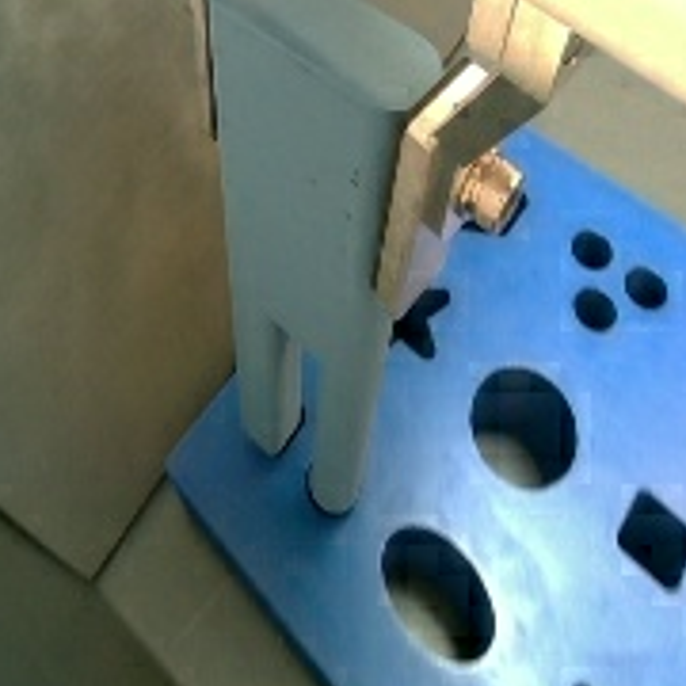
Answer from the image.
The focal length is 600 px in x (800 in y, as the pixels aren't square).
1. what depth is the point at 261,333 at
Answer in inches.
The camera is 7.8 in from the point at 261,333.
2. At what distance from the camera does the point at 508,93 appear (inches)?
It's 3.9 in away.
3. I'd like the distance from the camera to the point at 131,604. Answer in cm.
Depth: 28.0 cm.
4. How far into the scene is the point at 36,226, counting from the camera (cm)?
Roughly 25.4 cm.
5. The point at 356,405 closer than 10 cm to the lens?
no
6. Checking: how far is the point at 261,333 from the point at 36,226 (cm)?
Looks like 13.0 cm.
